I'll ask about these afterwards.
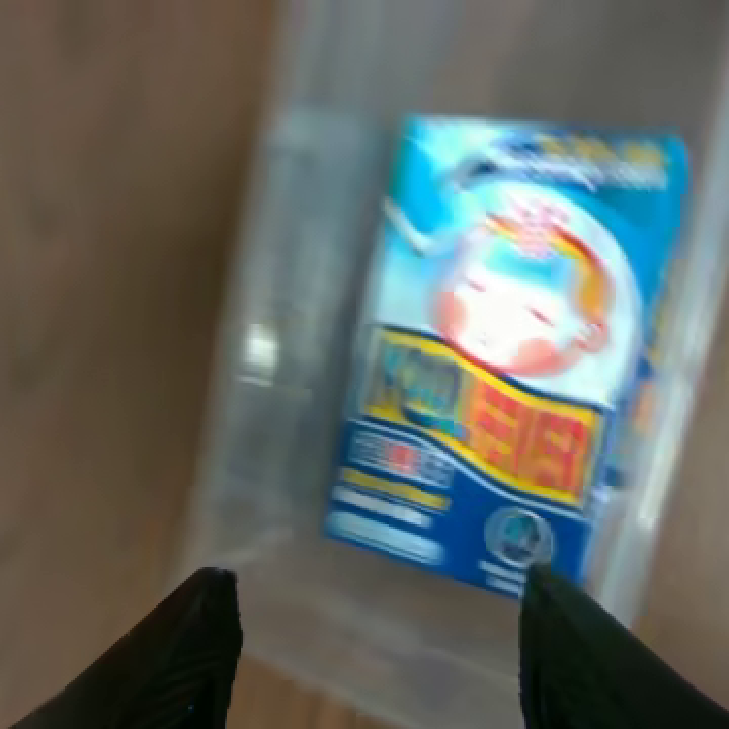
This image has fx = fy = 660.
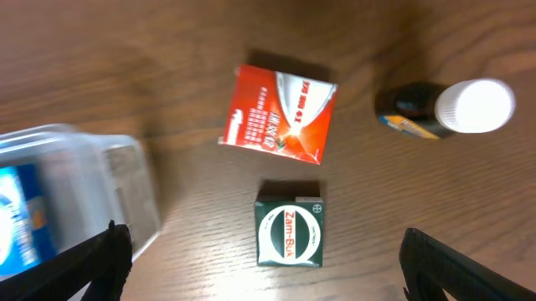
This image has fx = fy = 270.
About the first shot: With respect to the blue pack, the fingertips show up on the left side of the frame.
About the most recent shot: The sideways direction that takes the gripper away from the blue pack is right.
